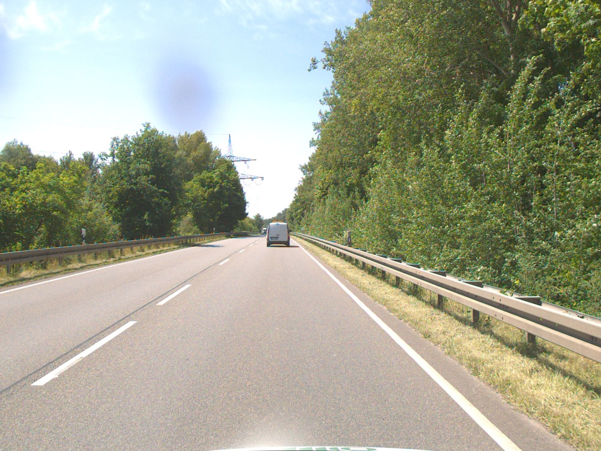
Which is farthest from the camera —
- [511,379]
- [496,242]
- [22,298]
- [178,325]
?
[496,242]

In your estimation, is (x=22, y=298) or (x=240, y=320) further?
(x=22, y=298)

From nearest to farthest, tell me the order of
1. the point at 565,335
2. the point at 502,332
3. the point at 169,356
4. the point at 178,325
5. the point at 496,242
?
the point at 565,335
the point at 169,356
the point at 502,332
the point at 178,325
the point at 496,242

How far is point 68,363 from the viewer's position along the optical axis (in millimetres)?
6511

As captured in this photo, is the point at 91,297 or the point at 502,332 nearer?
the point at 502,332

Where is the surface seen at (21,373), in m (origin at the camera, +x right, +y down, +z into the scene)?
(-2.84, 1.44, 6.16)

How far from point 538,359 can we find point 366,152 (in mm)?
37535

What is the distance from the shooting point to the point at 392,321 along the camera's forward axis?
32.2 ft

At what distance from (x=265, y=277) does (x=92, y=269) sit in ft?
21.3

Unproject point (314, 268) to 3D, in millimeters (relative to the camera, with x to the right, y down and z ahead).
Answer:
(525, 1474, 21926)

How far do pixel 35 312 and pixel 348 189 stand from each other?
45793mm

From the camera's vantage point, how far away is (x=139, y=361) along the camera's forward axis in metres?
6.78

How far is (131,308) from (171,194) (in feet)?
123

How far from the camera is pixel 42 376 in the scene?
602 cm

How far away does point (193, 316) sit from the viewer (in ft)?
33.3

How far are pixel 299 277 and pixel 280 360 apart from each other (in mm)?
11407

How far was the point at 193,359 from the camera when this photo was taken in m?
6.93

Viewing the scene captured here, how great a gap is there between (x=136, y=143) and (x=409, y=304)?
130 ft

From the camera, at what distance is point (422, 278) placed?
433 inches

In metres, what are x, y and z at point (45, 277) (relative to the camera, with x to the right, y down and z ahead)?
(-7.06, 1.38, 16.73)

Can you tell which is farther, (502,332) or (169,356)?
(502,332)

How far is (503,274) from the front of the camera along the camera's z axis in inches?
504

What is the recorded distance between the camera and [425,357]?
23.4 ft
